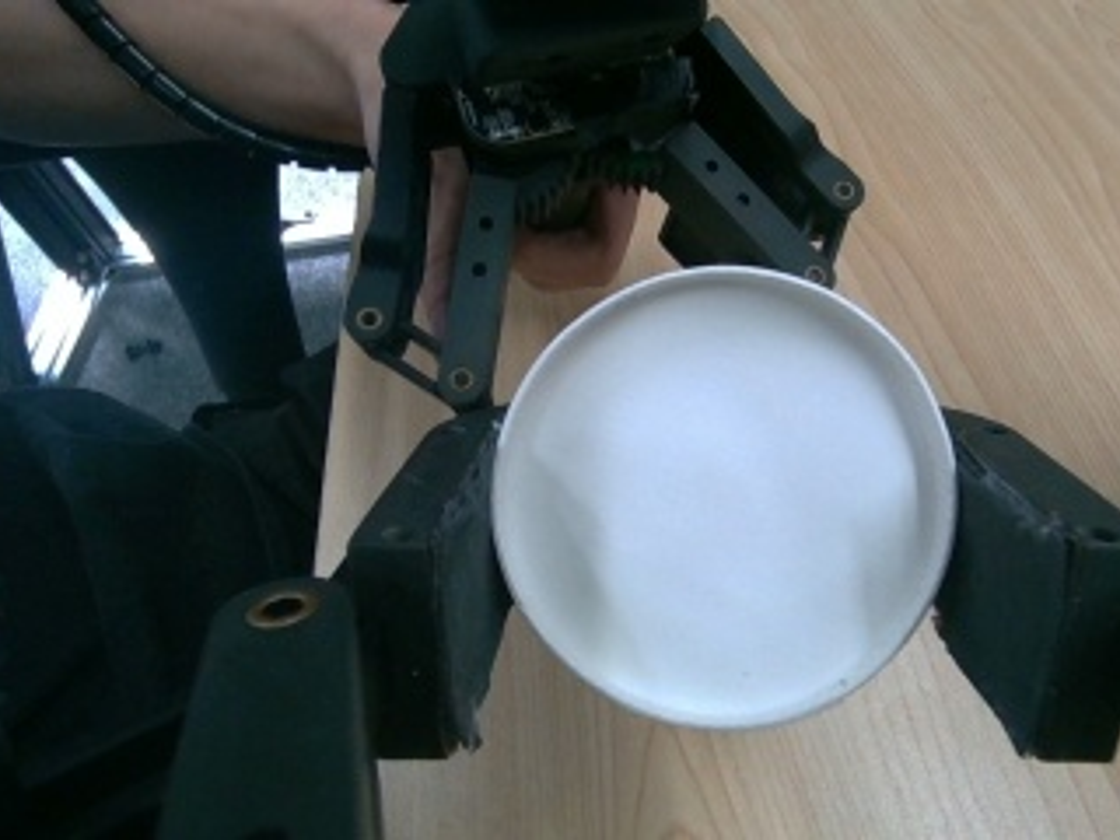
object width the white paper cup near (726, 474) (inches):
2.1
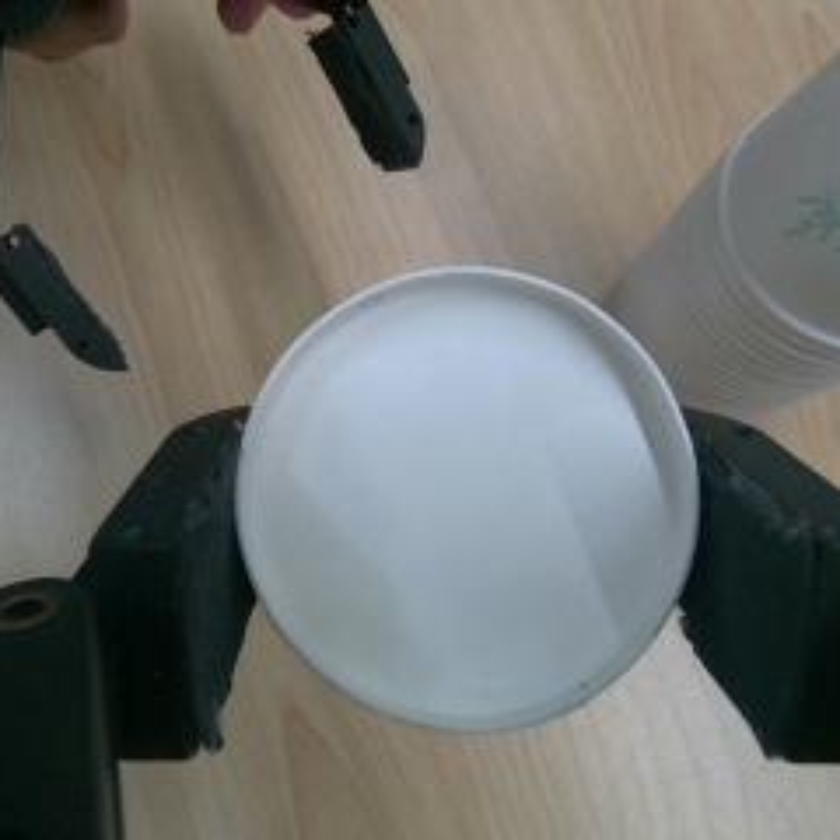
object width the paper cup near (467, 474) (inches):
2.1
